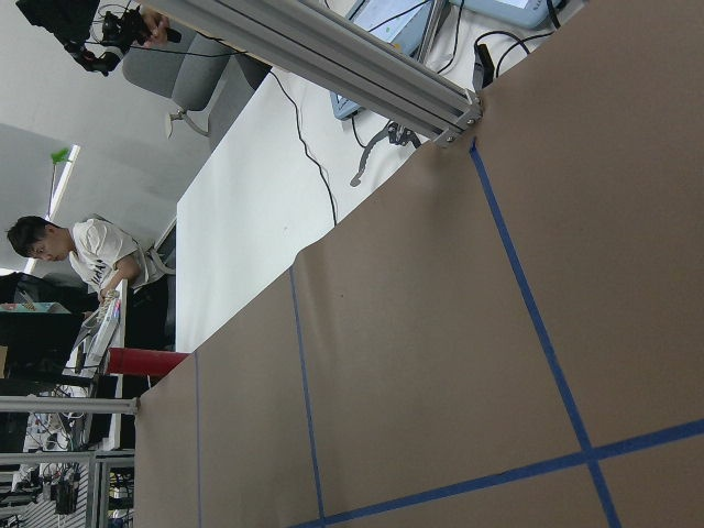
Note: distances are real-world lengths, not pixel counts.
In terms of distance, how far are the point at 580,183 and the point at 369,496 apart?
0.437 metres

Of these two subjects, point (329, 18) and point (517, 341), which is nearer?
point (329, 18)

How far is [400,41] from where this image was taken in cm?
86.0

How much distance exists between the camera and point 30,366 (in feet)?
6.506

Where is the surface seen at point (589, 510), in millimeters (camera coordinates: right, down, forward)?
(196, 207, 422)

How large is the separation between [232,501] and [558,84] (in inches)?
32.16

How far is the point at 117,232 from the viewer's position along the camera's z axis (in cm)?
248.2

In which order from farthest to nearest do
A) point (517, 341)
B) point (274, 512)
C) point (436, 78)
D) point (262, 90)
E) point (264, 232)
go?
point (262, 90) → point (264, 232) → point (274, 512) → point (436, 78) → point (517, 341)

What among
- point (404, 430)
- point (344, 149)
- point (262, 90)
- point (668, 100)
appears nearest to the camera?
point (668, 100)

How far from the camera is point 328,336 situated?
2.464ft

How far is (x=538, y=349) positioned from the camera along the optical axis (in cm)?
48.4

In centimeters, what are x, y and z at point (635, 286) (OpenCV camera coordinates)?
(23.6, 2.0, 42.5)

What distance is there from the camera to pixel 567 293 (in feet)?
1.549

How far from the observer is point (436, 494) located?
548 millimetres

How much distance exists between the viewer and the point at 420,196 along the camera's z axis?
2.129ft

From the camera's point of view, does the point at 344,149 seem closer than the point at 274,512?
No

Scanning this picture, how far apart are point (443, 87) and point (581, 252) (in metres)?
0.227

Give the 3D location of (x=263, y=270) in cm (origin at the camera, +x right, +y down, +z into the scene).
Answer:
(-20.8, 1.8, 117.7)

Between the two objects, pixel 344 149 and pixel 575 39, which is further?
pixel 344 149

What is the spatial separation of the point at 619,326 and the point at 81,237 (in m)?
2.554

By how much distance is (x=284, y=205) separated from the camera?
1155 mm

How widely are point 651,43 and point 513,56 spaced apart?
0.851ft

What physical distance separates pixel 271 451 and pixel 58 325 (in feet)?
5.004
